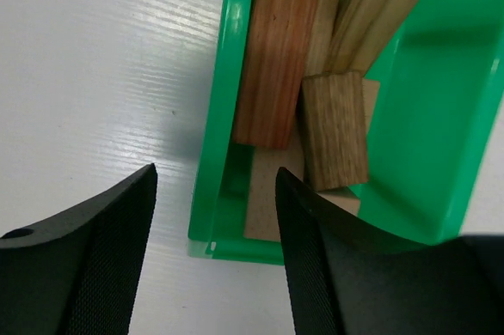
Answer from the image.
Question: Along the viewing direction, how far away is the green tray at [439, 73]?
A: 0.169 metres
B: 0.095 metres
C: 0.054 metres
Answer: A

Question: Where's the green tray relative to the claw, left or right?
A: right
B: left
Answer: A

